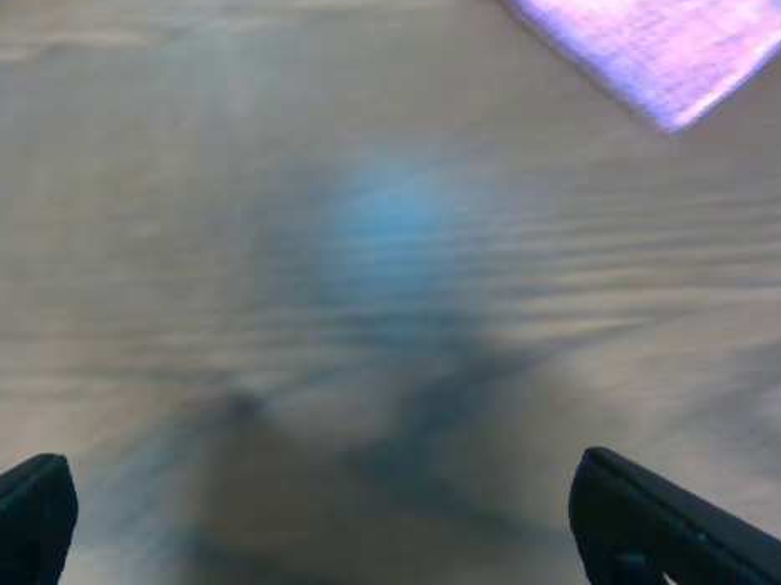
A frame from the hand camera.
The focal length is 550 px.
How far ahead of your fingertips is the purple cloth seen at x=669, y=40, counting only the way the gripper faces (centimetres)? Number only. 19.2
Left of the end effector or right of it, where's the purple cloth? right
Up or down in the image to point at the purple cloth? up
